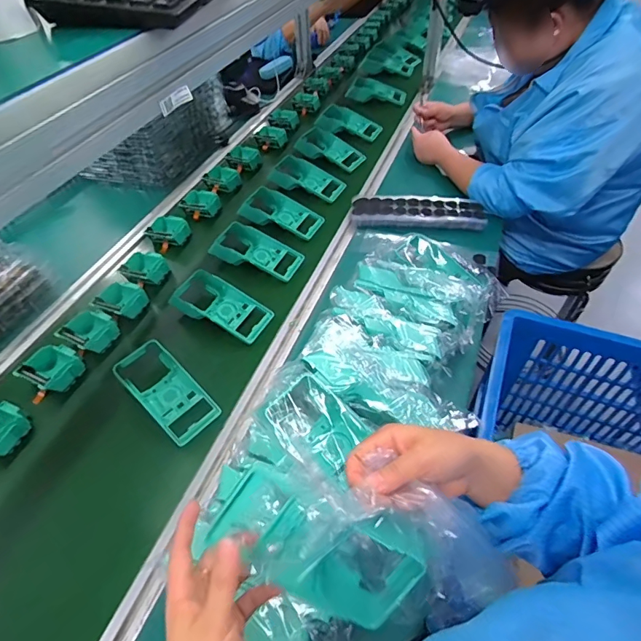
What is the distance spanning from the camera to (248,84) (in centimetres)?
138.0

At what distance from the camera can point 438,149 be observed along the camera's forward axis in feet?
3.580

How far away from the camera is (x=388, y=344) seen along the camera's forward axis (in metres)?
0.653

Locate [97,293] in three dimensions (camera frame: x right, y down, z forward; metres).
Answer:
(-0.425, -0.051, 0.823)

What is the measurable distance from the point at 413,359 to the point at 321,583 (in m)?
0.335

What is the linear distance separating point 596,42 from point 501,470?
960 millimetres

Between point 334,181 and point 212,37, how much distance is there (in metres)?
0.670

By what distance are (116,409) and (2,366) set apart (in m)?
0.224

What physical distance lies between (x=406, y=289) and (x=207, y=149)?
83.0 centimetres

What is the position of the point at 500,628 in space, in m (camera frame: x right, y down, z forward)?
(0.120, 0.206, 0.287)

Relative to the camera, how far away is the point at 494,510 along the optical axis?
1.180 ft

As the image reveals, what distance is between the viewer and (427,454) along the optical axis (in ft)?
1.154

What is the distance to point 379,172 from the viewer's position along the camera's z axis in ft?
3.726

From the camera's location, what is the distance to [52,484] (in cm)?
66.5

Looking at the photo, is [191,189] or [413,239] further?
[191,189]

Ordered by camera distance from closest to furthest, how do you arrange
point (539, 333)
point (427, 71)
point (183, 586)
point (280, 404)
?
point (183, 586), point (280, 404), point (539, 333), point (427, 71)

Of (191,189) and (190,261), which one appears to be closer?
(190,261)

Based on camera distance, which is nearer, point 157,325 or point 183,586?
point 183,586

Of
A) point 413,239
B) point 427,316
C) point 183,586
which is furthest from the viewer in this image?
point 413,239

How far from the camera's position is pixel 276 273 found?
859 millimetres

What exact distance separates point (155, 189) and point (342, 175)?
48.2 cm

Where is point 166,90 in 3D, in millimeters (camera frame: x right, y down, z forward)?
(-135, -202, 378)

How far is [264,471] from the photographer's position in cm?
52.4
